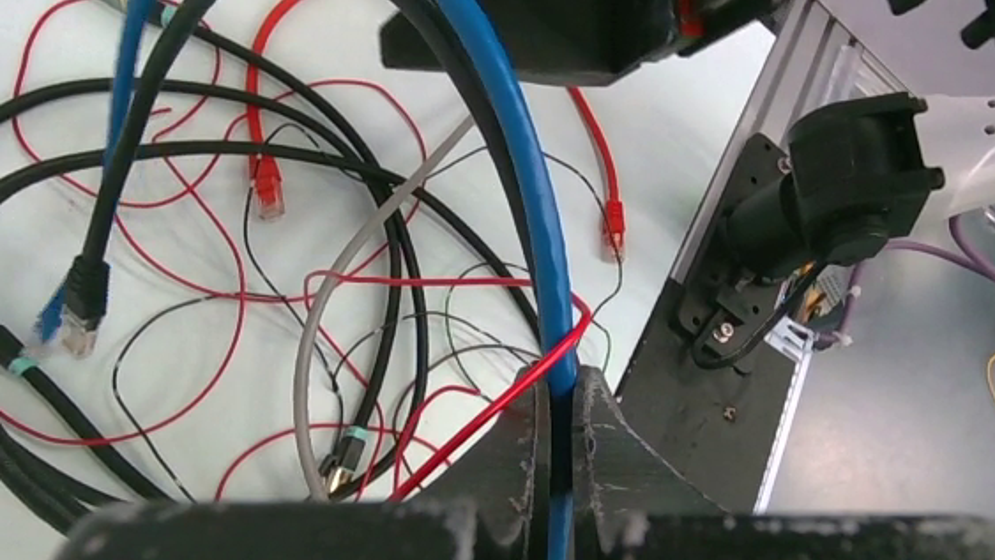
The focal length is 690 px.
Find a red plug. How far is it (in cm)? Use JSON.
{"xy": [265, 168], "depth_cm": 35.1}
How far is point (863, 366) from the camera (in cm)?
53.8
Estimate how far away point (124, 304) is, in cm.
31.3
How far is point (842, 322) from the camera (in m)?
0.532
